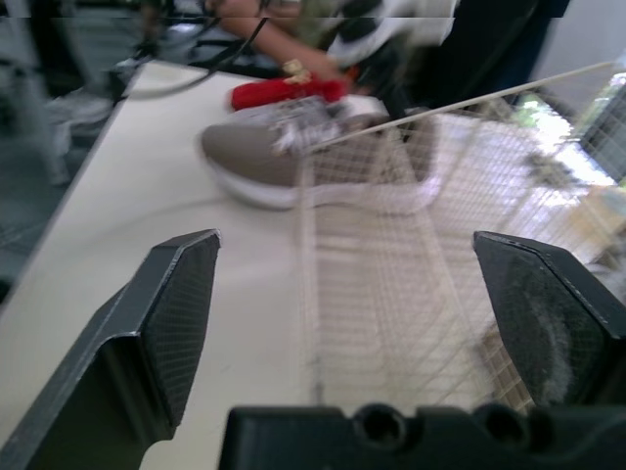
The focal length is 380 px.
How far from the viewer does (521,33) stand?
30.24 inches

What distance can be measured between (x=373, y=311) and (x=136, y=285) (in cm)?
27.2

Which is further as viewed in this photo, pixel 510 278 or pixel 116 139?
pixel 116 139

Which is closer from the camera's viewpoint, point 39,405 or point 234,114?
point 39,405

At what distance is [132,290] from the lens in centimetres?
6.5

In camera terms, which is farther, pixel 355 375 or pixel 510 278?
pixel 355 375

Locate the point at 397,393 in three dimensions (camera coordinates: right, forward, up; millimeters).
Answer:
(58, 270, -111)

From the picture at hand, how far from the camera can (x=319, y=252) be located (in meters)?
0.359

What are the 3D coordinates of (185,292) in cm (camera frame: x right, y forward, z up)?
(-2.5, 7.5, -1.1)

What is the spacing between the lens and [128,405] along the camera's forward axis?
0.062 m

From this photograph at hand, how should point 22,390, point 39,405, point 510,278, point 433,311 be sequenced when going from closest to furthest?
point 39,405, point 510,278, point 22,390, point 433,311

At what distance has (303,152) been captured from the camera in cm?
37.8

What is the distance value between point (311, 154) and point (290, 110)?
0.108 meters

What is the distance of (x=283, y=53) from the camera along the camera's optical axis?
0.816m

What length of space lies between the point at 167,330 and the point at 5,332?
0.275 meters

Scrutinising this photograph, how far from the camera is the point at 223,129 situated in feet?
1.279

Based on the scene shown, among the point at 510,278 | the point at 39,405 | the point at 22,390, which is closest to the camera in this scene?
the point at 39,405

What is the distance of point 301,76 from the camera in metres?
0.510

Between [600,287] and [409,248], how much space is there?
1.022ft

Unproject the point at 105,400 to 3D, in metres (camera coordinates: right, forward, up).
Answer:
(-0.032, 0.057, -0.025)

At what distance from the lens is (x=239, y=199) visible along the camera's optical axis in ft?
1.276

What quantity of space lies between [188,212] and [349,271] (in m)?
0.163
